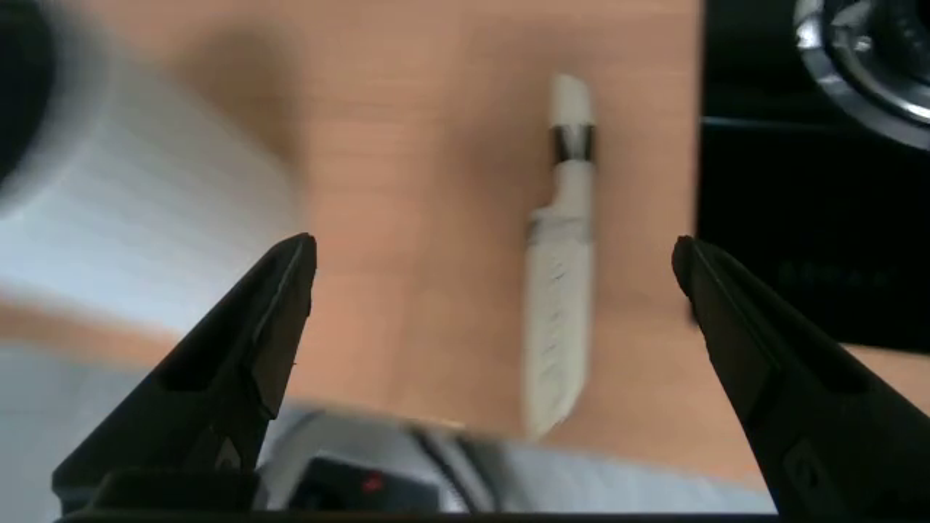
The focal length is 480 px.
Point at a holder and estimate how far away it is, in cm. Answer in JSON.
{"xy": [131, 189], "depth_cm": 23.2}
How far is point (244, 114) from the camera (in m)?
0.445
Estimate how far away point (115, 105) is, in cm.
22.0
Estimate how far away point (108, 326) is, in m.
0.400
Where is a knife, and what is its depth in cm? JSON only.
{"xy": [564, 291], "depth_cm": 32.6}
